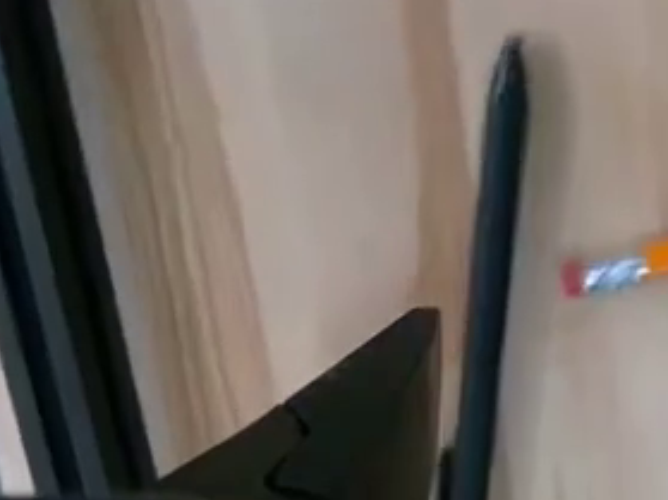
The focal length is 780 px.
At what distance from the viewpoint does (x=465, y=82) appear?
177mm

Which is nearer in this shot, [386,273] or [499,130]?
[499,130]

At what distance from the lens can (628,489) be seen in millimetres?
188

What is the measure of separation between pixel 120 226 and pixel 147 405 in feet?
0.159

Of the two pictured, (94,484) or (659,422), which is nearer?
(659,422)

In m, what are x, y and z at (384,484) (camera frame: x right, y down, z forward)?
(0.005, 0.022, 0.075)

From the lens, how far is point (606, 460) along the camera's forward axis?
0.188 metres

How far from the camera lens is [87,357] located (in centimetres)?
21.4

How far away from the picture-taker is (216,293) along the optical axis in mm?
208

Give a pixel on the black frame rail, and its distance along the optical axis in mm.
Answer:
[10, 137], 202 mm

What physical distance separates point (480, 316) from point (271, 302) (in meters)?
0.053

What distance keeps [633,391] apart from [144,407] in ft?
0.420

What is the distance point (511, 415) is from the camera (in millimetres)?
193

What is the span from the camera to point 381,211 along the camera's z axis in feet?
0.625

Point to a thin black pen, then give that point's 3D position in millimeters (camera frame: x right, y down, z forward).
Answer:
(484,295), at (36, 11, 183)

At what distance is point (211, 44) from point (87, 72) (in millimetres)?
33

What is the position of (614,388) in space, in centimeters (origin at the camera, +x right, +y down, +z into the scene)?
(6.8, 3.5, 18.3)

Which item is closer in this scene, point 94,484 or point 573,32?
point 573,32

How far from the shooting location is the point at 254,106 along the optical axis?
0.636 feet
